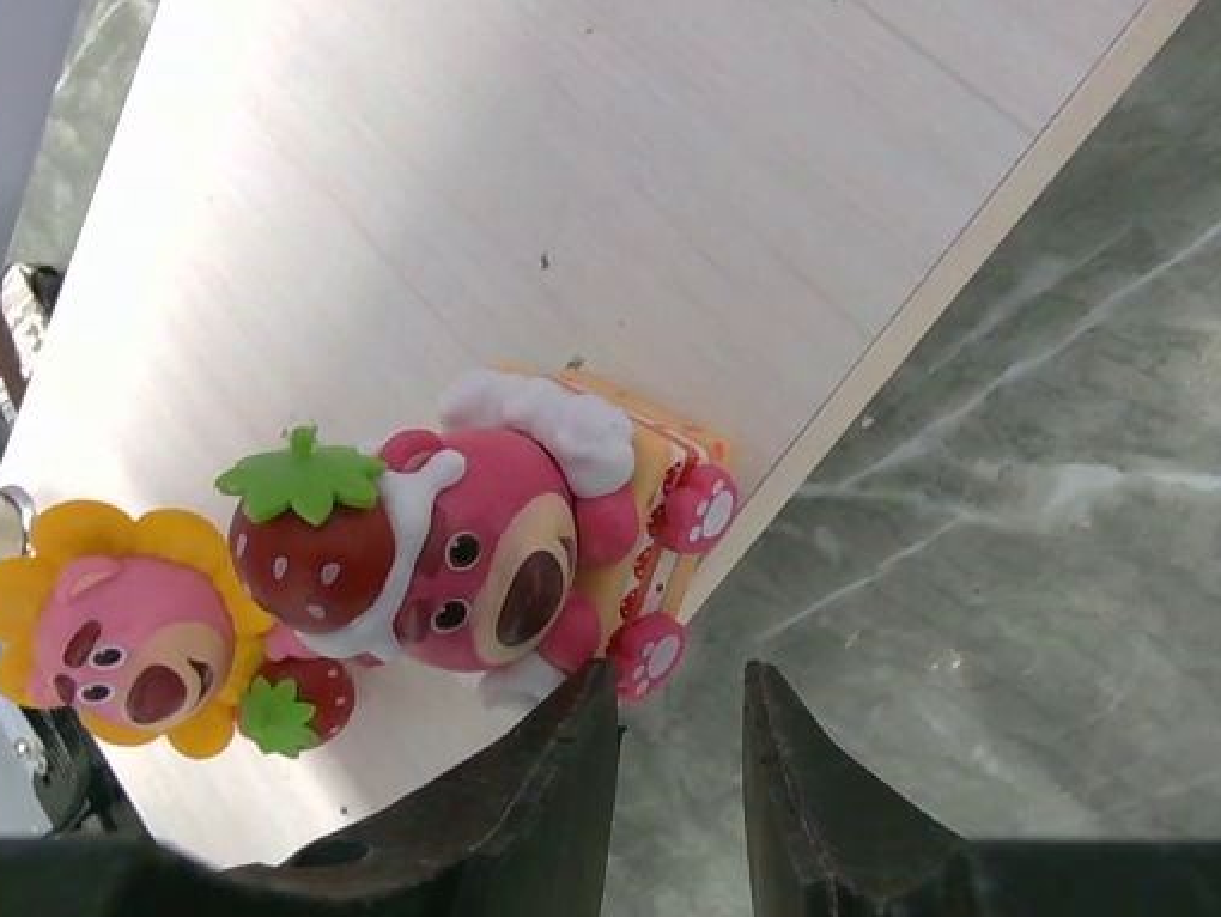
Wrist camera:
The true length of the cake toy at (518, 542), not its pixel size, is 7.1 centimetres.
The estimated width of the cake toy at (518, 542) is 4.6 centimetres.
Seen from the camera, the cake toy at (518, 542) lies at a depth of 12.6 centimetres.
